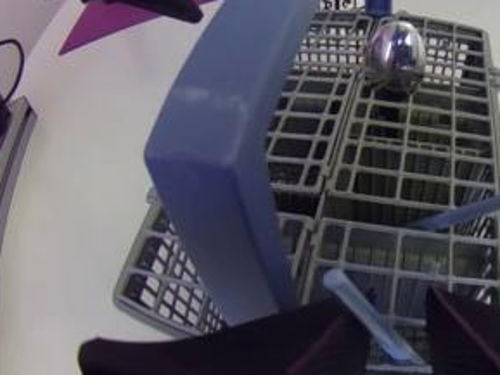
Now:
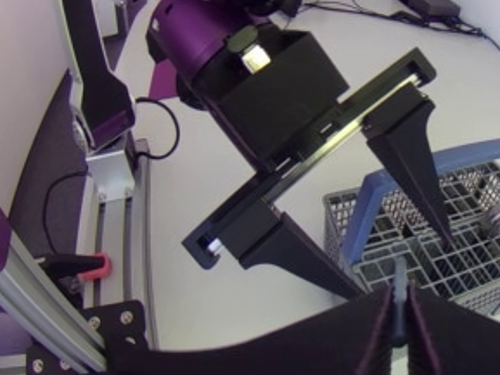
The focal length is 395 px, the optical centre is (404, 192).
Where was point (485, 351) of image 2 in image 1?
on the gripper
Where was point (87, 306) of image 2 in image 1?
out of view
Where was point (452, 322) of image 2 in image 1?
on the gripper
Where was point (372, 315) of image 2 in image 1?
on the gripper
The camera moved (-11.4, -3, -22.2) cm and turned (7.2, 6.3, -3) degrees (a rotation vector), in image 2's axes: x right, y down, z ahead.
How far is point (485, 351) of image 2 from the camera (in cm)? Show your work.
In image 1: it moves with the camera, so can't triangulate
Estimated depth ≈ 5.7 cm
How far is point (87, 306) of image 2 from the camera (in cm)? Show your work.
In image 1: out of view, so can't triangulate
Estimated depth ≈ 30.4 cm
